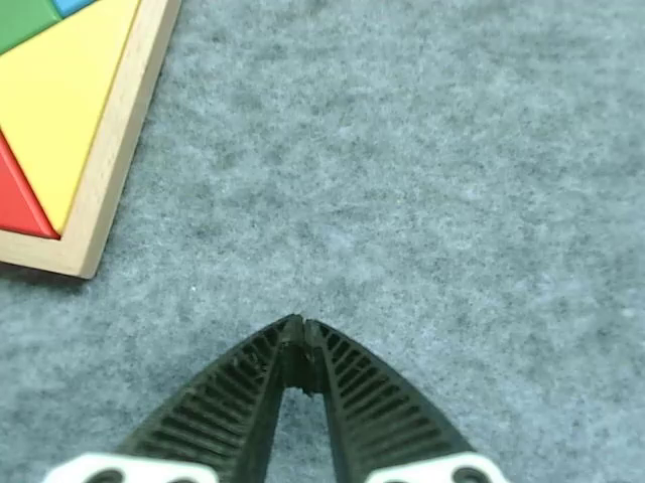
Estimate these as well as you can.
The estimated depth of point 30,49 from the camera is 15.4 centimeters.
From the viewpoint of this photo, point 566,465 is 13.0 centimeters away.
Seen from the camera, the tray located at 111,170 lies at a depth of 14.6 centimeters.
Behind point 245,462, at a greater camera distance, sits point 260,380, by 2.0 centimeters.
Along the camera's viewing axis, point 280,283 is 14.4 centimeters out.
Point 399,26 lies at roughly 16.2 centimeters from the camera.
